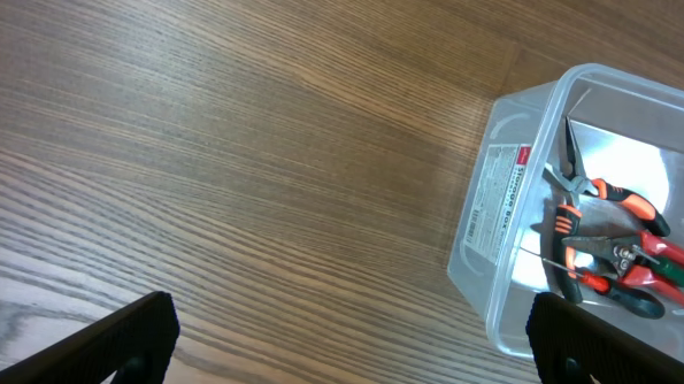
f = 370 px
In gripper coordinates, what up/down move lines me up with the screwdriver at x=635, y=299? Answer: Down by 0.172m
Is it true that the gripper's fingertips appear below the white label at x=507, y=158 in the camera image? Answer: Yes
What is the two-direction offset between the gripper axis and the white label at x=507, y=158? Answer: Right by 0.105m, then down by 0.029m
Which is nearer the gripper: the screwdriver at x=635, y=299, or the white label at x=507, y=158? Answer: The white label
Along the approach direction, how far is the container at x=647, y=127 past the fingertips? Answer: About 0.253m
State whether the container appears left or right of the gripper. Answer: Right
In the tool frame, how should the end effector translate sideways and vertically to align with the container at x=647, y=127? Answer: Right by 0.266m, then down by 0.034m
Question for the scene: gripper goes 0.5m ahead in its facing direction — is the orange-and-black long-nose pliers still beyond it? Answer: No
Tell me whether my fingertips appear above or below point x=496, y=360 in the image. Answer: Above
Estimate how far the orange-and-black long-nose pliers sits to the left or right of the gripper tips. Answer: Right by 0.187m
